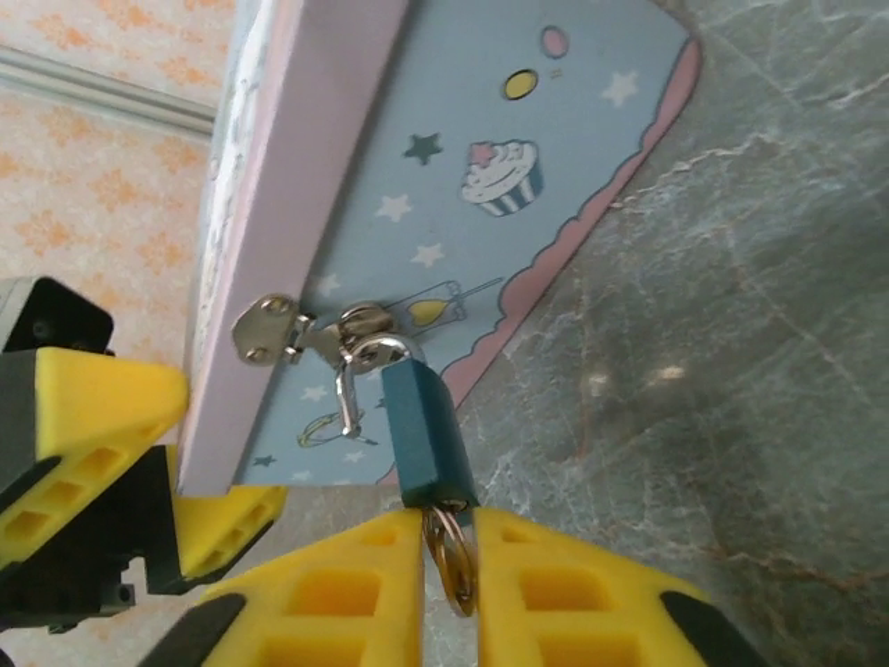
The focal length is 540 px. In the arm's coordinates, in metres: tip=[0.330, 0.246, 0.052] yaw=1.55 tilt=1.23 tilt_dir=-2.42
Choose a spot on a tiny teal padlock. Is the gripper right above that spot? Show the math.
Tiny teal padlock: pixel (427, 441)
Spot straight below the gripper: (452, 533)
Gap right in the image ≈ 0.001 m
Gap up in the image ≈ 0.015 m
Image right, in the arm's axes = (cos(yaw), sin(yaw)) = (cos(1.55), sin(1.55)) = (0.021, 1.000)
Image up, in the arm's axes = (-sin(yaw), cos(yaw)) = (-1.000, 0.021)
Move = gap right × image right + gap up × image up = 0.001 × (0.021, 1.000) + 0.015 × (-1.000, 0.021) = (-0.015, 0.001) m
New position = tip + move = (0.330, 0.246) + (-0.015, 0.001) = (0.315, 0.247) m
Length of the move = √((-0.015)² + 0.001²) = 0.015 m
Lined up (within 0.02 m)? 0.015 < 0.02, so yes
